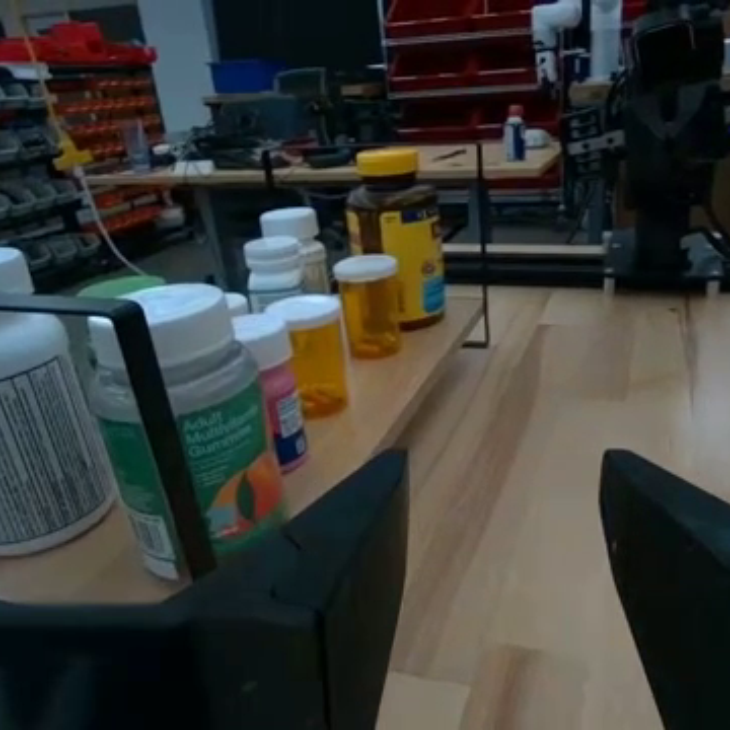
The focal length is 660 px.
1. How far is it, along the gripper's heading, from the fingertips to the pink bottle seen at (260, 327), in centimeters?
22.0
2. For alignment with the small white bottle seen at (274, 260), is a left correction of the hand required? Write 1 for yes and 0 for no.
1
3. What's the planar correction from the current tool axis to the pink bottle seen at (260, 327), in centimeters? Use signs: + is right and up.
(-10.9, -3.6)
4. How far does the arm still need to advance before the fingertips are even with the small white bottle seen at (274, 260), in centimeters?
37.0
